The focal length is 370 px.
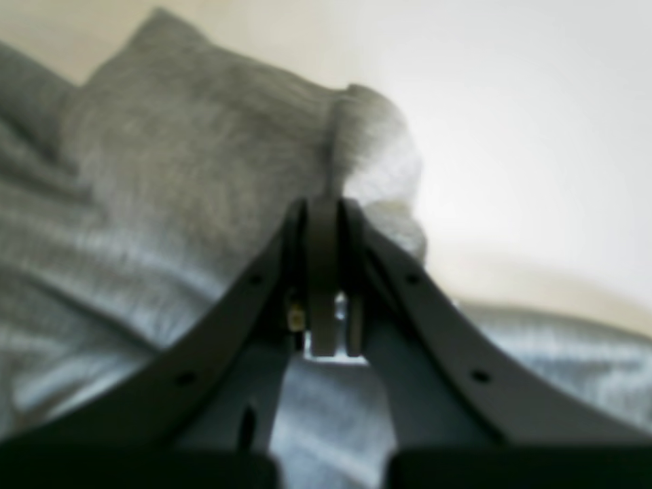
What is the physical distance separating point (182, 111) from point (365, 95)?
0.248ft

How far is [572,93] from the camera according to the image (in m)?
0.148

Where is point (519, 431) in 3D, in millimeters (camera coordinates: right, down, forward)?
(25, 24, 48)

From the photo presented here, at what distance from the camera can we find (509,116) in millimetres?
151

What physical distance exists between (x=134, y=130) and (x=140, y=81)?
2.2 cm

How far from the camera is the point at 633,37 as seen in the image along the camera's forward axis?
0.473ft

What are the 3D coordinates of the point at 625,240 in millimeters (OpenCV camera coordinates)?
(122, -2, 147)

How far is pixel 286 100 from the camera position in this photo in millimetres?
151

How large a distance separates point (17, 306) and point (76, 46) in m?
0.117

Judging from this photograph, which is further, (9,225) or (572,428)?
(9,225)

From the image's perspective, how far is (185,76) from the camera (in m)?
0.156

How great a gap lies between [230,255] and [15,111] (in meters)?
0.116

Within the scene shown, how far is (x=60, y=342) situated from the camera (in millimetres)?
157

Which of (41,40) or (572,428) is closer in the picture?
(572,428)

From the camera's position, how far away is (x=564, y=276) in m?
0.150

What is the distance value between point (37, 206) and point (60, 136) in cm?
3.1

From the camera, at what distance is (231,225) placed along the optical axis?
5.87 inches

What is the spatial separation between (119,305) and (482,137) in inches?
6.44

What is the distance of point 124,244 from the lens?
0.503ft

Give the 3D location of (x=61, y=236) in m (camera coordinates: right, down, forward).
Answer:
(-0.110, -0.003, 0.157)

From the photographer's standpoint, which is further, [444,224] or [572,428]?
[444,224]
